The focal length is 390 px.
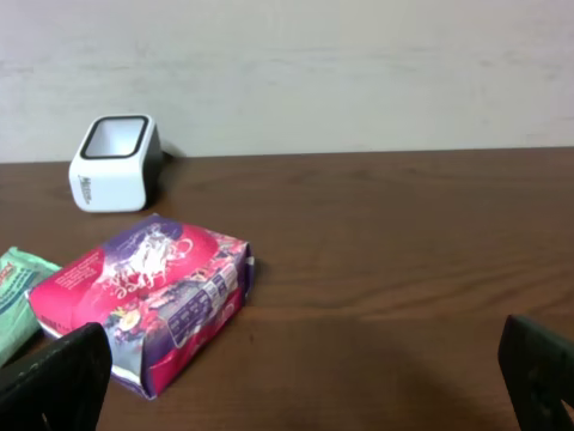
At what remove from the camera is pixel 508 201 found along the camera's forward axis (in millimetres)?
454

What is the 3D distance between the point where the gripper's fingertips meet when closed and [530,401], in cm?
5.2

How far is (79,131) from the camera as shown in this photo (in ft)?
1.922

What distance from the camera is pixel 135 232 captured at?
0.336 meters

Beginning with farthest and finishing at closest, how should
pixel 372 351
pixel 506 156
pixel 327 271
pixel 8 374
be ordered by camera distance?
pixel 506 156 → pixel 327 271 → pixel 372 351 → pixel 8 374

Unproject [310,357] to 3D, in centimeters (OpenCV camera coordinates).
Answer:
(1.7, 10.4, 28.5)

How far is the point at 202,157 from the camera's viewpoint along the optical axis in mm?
605

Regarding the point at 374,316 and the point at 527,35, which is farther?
the point at 527,35

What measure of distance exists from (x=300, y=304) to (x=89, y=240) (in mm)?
255

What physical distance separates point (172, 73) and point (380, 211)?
13.34 inches

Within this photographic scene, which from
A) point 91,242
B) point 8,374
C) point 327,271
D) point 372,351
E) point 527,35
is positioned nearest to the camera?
point 8,374

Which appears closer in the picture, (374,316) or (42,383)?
(42,383)

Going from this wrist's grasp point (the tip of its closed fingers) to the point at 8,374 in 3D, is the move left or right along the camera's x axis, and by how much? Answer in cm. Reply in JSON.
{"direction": "left", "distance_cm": 5.3}

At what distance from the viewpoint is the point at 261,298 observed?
340mm

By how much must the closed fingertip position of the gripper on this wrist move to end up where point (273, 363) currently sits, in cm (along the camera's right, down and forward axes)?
(-1.2, 7.3, 18.7)

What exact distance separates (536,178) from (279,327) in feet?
1.339

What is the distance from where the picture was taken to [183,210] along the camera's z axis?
1.556ft

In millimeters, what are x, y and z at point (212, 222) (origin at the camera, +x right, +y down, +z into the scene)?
(-85, 8, 450)

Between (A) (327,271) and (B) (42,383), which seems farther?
(A) (327,271)

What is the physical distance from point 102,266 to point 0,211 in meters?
0.295

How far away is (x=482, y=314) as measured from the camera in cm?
31.0

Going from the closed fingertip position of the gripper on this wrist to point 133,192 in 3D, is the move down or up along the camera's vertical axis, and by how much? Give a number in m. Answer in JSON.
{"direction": "up", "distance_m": 0.062}

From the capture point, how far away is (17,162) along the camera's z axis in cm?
62.0

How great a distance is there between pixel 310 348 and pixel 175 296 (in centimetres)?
10.7

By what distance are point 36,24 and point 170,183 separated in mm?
268

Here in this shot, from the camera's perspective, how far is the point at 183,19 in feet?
1.643

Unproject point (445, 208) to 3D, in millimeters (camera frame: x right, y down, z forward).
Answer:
(186, -8, 448)
